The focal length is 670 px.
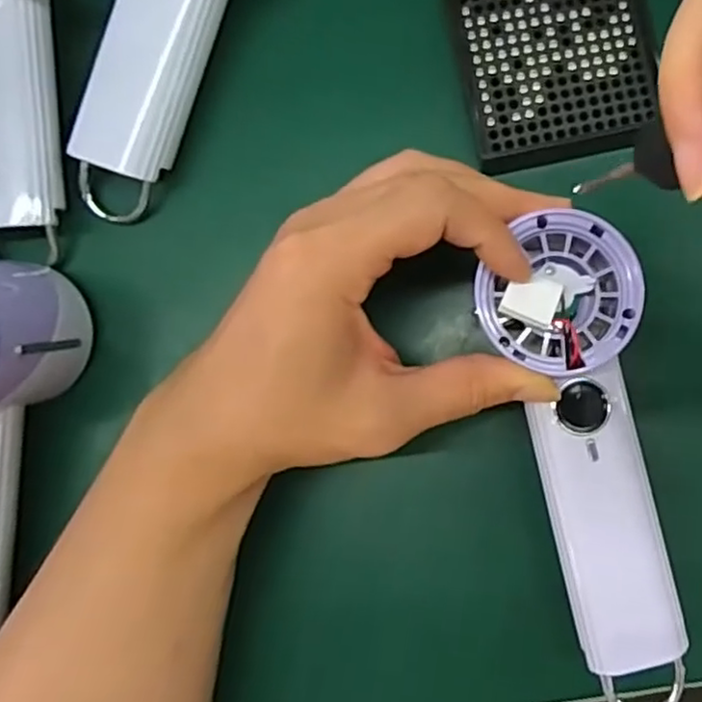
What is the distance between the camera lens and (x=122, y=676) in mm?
258

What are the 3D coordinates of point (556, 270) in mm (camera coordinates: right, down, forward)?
(81, -32, 249)

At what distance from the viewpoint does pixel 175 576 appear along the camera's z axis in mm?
257

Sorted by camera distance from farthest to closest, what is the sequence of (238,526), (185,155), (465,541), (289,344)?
(185,155), (465,541), (238,526), (289,344)

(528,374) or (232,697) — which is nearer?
(528,374)

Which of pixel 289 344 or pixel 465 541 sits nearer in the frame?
pixel 289 344

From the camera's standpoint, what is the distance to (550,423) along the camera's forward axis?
254 millimetres

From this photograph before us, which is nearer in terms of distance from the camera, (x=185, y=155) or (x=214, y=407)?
(x=214, y=407)

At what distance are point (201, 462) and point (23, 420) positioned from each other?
0.356 ft

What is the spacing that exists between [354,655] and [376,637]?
0.44 inches

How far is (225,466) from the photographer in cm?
24.6

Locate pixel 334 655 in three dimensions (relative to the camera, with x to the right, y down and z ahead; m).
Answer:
(-0.002, 0.129, 0.305)

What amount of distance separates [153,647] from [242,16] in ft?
0.889

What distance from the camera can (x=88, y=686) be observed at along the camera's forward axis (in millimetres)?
253

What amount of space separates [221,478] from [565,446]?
4.90 inches

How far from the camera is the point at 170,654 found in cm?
26.5

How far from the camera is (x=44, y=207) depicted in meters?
0.320

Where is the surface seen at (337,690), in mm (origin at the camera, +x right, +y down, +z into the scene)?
(-1, 143, 302)

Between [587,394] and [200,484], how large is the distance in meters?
0.142

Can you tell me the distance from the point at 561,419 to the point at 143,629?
16.3 cm

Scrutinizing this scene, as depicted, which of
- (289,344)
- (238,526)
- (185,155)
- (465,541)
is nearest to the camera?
(289,344)

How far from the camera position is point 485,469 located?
0.302 m

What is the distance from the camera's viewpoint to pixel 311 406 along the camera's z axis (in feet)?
0.758
